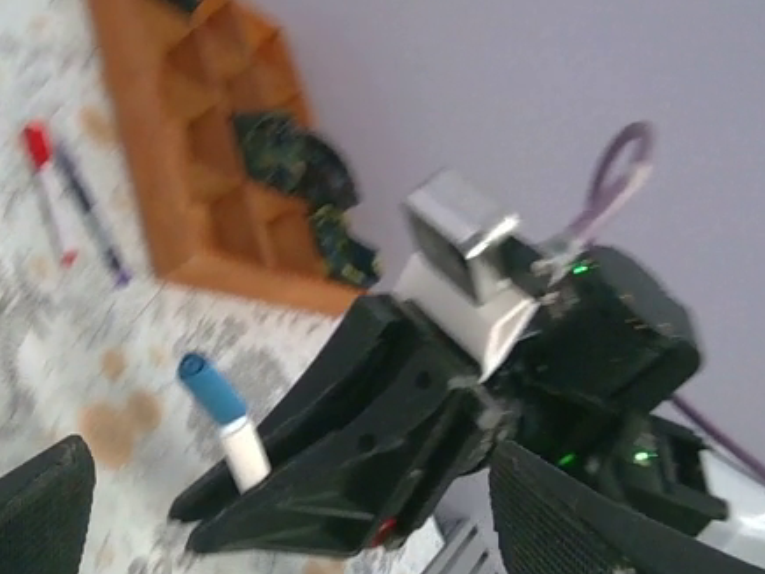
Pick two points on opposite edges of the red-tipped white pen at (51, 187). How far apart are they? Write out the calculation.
Physical size ≈ 10.6 cm
Edge pixels: (31, 121), (73, 261)
Apparent size = √((73 - 31)² + (261 - 121)²) = 146 px
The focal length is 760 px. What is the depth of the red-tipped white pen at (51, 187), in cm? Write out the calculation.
Depth = focal length × physical size / apparent size = 760 × 10.6 / 146 = 55.2 cm
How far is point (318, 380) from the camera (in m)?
0.31
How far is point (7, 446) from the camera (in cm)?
42.6
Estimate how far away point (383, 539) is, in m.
0.33
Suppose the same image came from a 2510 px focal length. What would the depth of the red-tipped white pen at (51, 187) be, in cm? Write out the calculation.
Depth = focal length × physical size / apparent size = 2510 × 10.6 / 146 = 182.2 cm
